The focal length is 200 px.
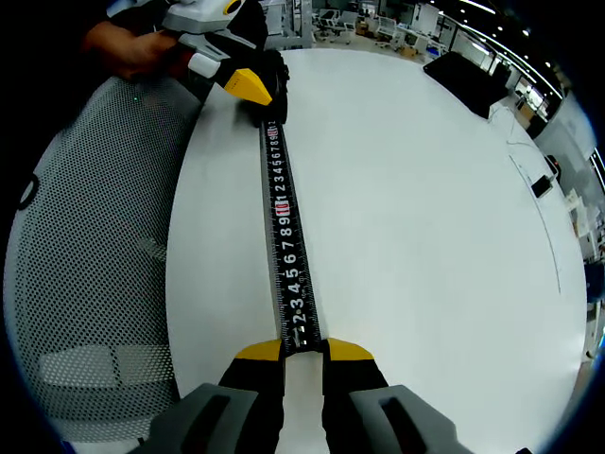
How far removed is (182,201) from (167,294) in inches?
3.56

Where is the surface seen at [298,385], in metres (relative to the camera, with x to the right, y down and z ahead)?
(-0.004, 0.104, 0.115)

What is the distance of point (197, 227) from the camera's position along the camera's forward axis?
0.524 feet

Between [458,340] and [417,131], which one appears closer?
[458,340]

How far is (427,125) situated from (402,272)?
0.228 metres

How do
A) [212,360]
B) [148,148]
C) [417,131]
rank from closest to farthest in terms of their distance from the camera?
1. [212,360]
2. [148,148]
3. [417,131]

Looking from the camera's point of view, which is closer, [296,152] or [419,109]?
[296,152]

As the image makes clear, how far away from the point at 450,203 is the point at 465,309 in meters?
0.108

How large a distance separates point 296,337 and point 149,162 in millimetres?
244

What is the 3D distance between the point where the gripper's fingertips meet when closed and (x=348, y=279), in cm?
4.6

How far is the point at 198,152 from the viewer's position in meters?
0.195

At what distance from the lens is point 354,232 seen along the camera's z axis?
0.513 feet

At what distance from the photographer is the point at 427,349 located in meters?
0.121

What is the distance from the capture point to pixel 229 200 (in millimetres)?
169

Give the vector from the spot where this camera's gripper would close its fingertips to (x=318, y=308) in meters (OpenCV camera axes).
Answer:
(0.006, -0.013, 0.010)

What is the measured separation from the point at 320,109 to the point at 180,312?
27.1 centimetres

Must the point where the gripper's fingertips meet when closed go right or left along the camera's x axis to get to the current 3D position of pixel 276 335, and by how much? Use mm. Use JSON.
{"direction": "left", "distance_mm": 24}

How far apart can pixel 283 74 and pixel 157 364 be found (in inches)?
12.78

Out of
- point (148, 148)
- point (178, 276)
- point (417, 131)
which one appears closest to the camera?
point (178, 276)

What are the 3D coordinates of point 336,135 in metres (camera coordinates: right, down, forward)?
(0.035, -0.114, 0.197)

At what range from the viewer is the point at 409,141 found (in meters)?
0.198

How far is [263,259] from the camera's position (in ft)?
0.488

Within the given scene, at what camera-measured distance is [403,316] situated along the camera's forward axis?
13.2 cm

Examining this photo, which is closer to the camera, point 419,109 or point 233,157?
point 233,157

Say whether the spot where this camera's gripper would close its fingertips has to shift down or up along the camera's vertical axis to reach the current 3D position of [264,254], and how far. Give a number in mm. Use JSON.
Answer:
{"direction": "up", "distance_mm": 50}

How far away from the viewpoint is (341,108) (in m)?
0.219

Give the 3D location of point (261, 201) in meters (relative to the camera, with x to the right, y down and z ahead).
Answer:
(-0.037, -0.032, 0.167)
